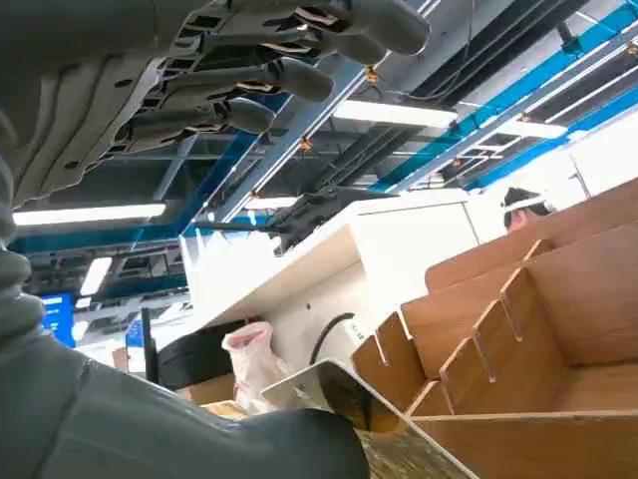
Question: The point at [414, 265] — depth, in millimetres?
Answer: 520 millimetres

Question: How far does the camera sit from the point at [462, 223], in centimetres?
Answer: 60.2 centimetres

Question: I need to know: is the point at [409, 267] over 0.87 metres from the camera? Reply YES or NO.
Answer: NO

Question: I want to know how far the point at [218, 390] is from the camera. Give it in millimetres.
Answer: 1052 millimetres

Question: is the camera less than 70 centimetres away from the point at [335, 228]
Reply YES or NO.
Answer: YES

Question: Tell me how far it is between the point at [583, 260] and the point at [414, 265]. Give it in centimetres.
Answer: 32.1 centimetres

